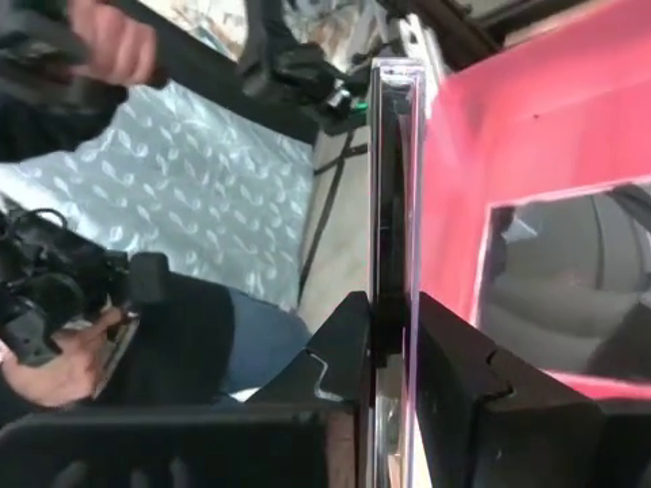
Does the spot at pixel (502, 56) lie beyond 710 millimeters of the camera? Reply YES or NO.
NO
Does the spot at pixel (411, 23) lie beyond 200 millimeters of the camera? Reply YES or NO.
YES
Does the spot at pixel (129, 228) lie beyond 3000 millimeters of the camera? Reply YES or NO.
NO
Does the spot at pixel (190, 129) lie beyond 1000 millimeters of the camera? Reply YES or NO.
YES
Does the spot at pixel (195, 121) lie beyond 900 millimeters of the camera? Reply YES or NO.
YES
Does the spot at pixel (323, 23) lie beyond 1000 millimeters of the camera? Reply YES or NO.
YES
